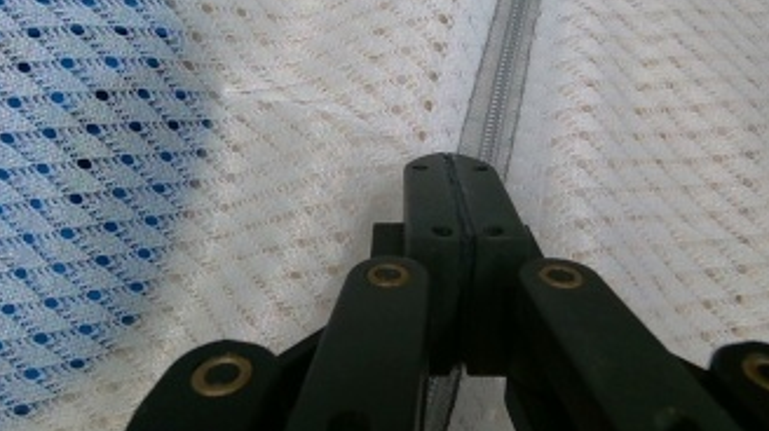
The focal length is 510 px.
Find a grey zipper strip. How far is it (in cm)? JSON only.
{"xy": [484, 141], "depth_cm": 12.0}
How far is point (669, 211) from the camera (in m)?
0.120
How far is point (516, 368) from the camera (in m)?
0.075
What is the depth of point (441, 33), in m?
0.124
